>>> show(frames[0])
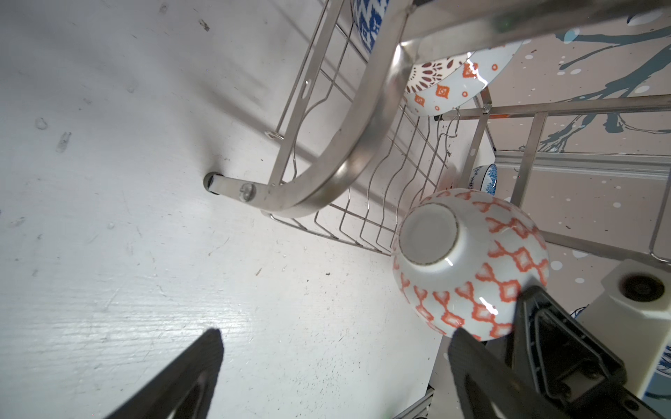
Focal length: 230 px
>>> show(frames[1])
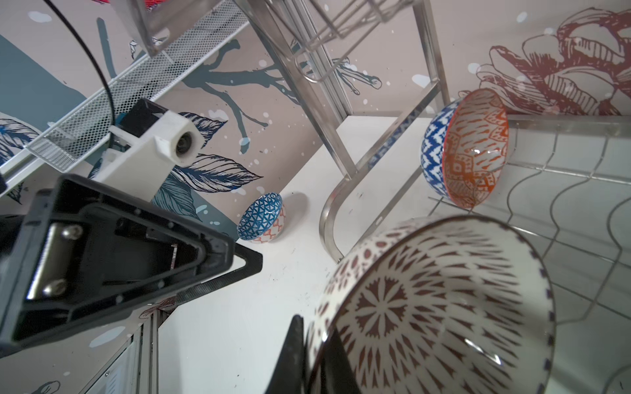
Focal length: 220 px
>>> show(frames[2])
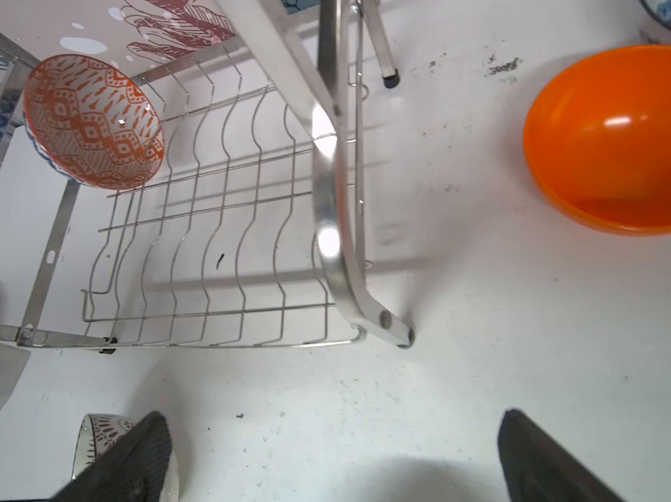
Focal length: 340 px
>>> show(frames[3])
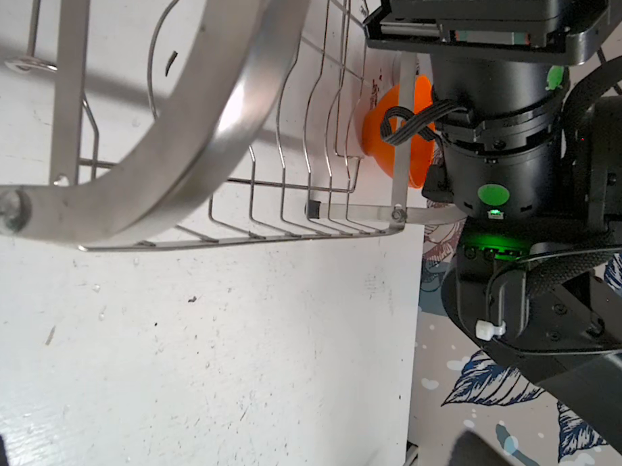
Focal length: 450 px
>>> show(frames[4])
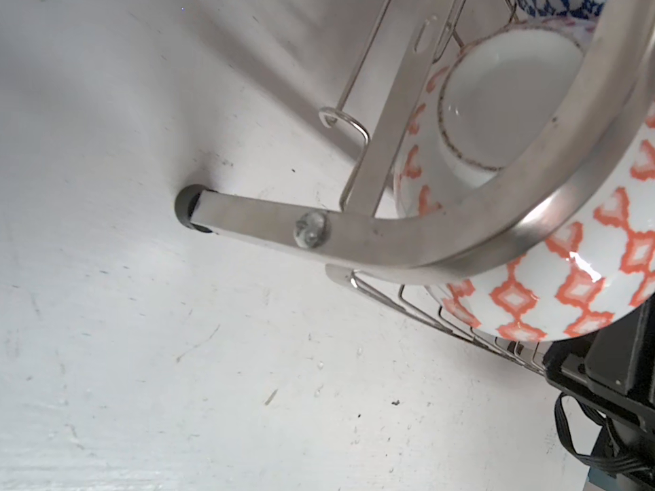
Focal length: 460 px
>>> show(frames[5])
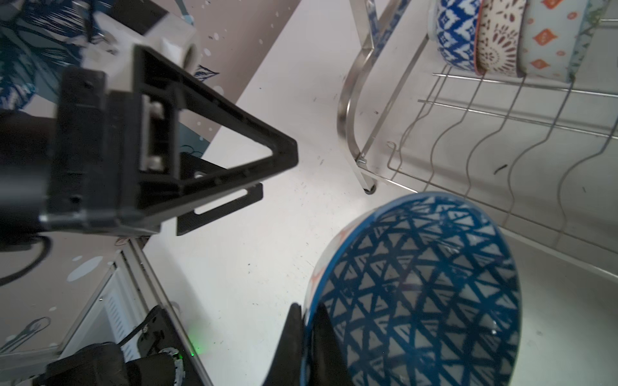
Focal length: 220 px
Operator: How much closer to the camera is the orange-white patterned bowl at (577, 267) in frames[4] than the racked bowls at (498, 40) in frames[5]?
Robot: 0.058 meters
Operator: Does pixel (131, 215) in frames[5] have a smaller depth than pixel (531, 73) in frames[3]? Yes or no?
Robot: yes
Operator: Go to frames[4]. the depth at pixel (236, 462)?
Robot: 0.226 meters
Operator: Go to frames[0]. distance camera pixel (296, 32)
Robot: 0.213 meters
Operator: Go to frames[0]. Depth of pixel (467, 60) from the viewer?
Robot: 0.171 meters
